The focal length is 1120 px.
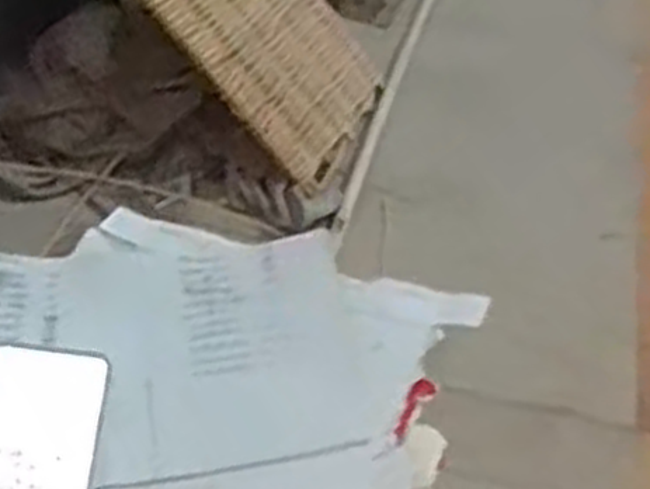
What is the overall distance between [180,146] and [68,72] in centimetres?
14.7

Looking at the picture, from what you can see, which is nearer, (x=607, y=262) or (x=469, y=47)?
(x=607, y=262)

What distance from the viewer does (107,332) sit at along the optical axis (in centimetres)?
69.6

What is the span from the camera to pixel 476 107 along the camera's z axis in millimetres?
1309

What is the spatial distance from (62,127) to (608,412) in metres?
0.63

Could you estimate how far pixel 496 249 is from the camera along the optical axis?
3.808 feet

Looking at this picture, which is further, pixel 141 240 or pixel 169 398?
pixel 141 240

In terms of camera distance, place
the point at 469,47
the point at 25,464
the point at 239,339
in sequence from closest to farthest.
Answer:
the point at 25,464 → the point at 239,339 → the point at 469,47

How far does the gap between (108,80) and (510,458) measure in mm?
581

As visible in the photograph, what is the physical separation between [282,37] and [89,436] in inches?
26.77

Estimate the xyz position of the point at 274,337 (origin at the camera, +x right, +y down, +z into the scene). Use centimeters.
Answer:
(-3.2, 5.8, 70.1)

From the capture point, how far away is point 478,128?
1285mm

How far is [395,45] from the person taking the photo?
1356 millimetres

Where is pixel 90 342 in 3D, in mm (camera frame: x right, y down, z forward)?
(-146, 61, 693)

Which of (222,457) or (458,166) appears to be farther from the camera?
(458,166)

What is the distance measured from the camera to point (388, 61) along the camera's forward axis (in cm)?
133.1

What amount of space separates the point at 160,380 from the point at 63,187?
546 millimetres

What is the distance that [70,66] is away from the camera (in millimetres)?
1202

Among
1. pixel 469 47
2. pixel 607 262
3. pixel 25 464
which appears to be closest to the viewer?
pixel 25 464

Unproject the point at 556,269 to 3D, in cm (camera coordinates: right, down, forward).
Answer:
(23.5, 2.5, 114.7)

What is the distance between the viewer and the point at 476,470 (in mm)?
958

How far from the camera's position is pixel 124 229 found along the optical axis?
0.76 meters

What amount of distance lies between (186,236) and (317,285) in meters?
0.10
